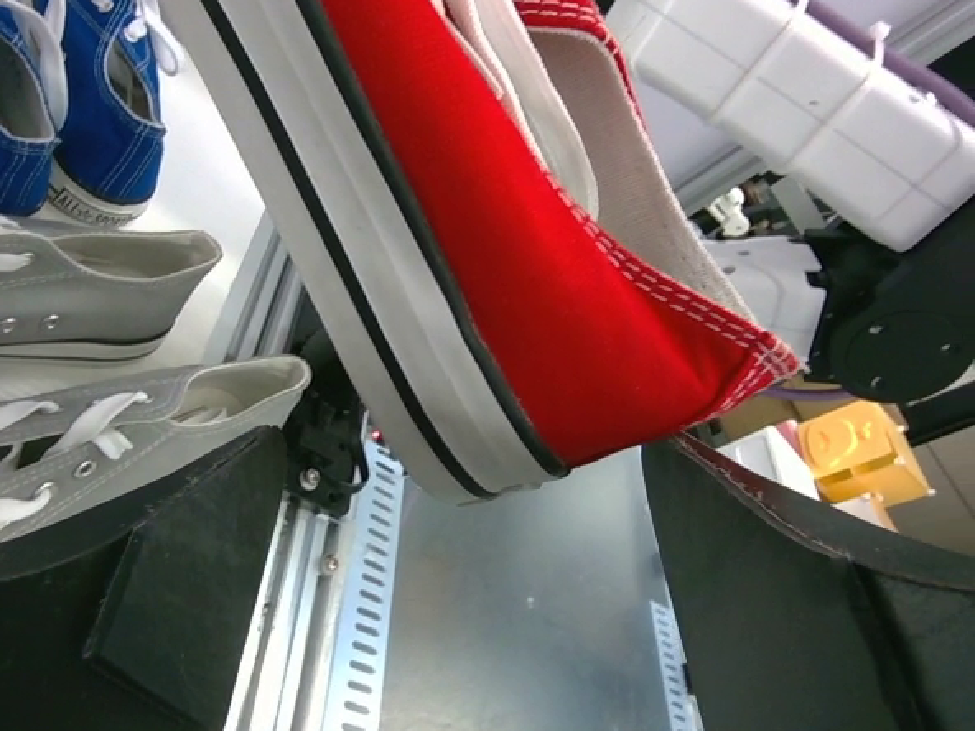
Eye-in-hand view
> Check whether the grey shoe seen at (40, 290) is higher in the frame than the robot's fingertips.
Yes.
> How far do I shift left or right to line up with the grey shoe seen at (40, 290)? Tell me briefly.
Estimate: 18 cm left.
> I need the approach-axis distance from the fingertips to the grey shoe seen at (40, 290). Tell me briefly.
It's 12 cm.
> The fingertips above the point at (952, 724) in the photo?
Yes.
